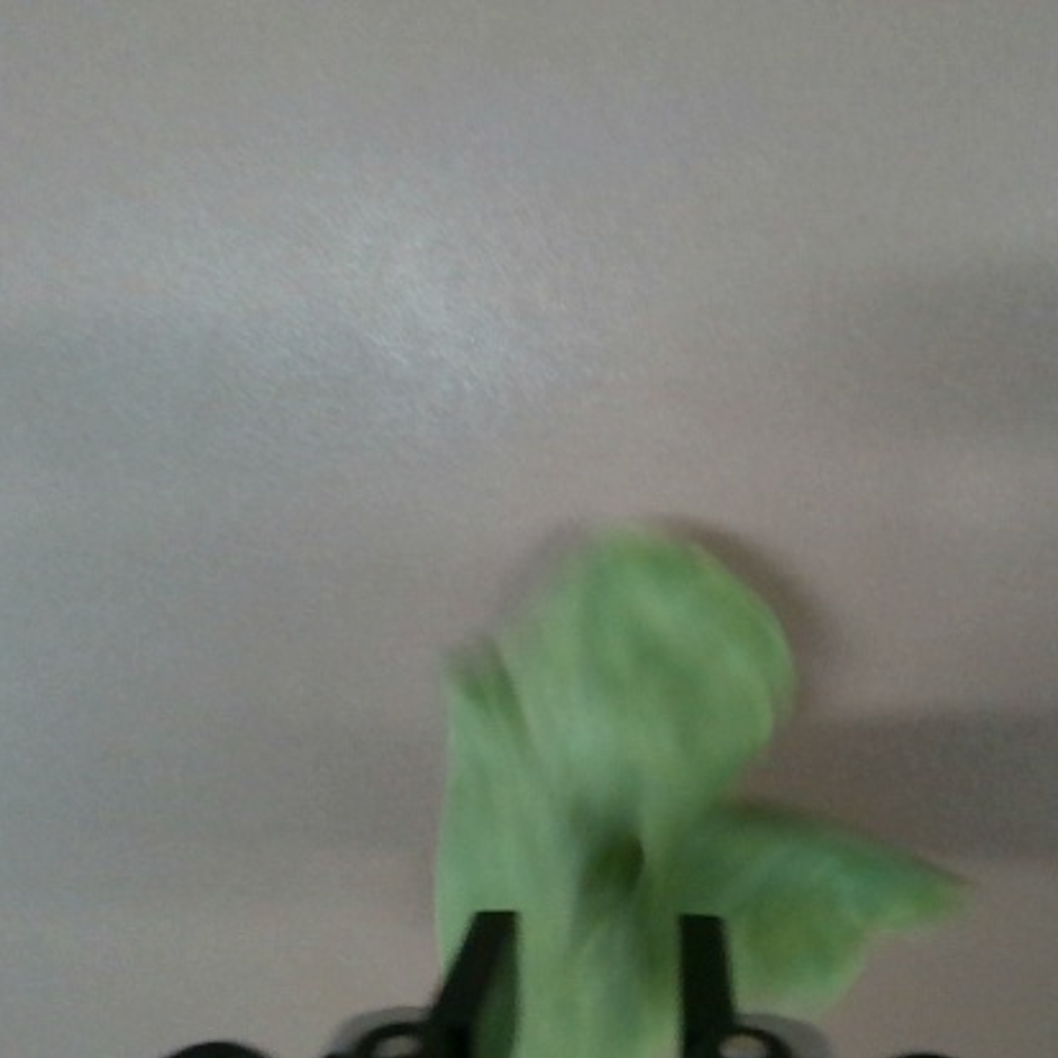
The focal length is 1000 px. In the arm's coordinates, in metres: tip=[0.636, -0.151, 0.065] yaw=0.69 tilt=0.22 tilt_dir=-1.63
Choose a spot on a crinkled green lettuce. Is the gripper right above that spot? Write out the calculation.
Crinkled green lettuce: at (621, 744)
Going straight down, the gripper lands at: (640, 865)
Error right in the picture ~ -0.005 m
Error up in the picture ~ 0.026 m
Picture right, in the arm's axes = (cos(yaw), sin(yaw)) = (cos(0.69), sin(0.69)) = (0.771, 0.637)
Picture up, in the arm's axes = (-sin(yaw), cos(yaw)) = (-0.637, 0.771)
Move = error right * picture right + error up * picture up = -0.005 * (0.771, 0.637) + 0.026 * (-0.637, 0.771) = (-0.020, 0.017) m
Goal = tip + move = (0.636, -0.151) + (-0.020, 0.017) = (0.616, -0.134) m
Distance to move = sqrt((-0.020)**2 + 0.017**2) = 0.026 m
Lined up (within 0.02 m)? 0.026 >= 0.02, so no
